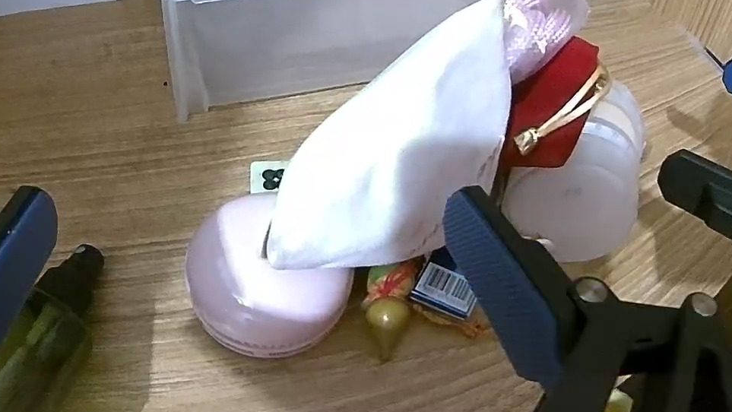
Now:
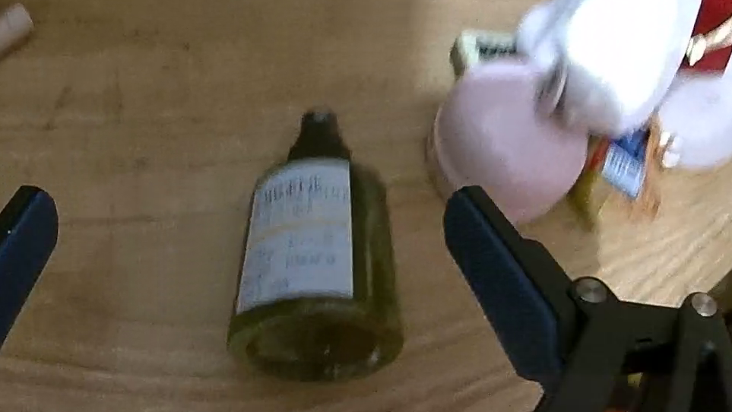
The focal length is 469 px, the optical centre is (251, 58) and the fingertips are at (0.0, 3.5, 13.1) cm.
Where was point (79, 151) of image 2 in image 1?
out of view
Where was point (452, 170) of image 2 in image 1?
[195, 306]
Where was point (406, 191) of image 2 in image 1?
[171, 319]
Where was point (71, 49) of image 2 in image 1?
out of view
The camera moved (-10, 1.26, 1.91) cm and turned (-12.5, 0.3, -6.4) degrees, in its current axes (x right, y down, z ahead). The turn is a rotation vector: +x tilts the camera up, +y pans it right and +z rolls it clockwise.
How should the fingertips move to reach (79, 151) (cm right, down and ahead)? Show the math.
In image 1: out of view, so can't triangulate
Estimated depth ≈ 16.2 cm
Right of the camera ≈ -6.3 cm
Down from the camera ≈ 3.4 cm
From the fingertips = (right, down, depth) − fingertips = (-6.3, 3.4, 16.2) − (0.0, 3.5, 13.1) = (-6.3, -0.1, 3.1) cm
Between the fingers? no
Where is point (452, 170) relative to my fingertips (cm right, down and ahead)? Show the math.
In image 1: (195, 306)
Lens distortion: too large to triangulate
Estimated depth ≈ 15.1 cm
Right of the camera ≈ 7.1 cm
Down from the camera ≈ 4.0 cm
From the fingertips = (right, down, depth) − fingertips = (7.1, 4.0, 15.1) − (0.0, 3.5, 13.1) = (7.1, 0.5, 2.0) cm
Between the fingers? no
